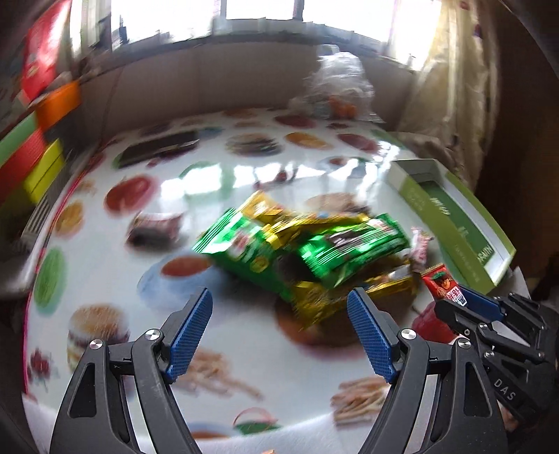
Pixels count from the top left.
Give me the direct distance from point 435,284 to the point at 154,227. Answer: Around 0.271m.
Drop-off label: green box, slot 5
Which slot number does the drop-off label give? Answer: Slot 5
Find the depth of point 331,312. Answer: About 0.156m.
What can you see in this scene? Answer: Shiny wrapped packets, a patterned tabletop, a green box, a clear plastic bag, a curtain, windows and black-and-blue grippers.
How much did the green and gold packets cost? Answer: Can't tell from the photo.
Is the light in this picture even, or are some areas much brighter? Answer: It's uneven, with very bright windows at the back and glare on the table.
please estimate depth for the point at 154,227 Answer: Its depth is about 0.200m.
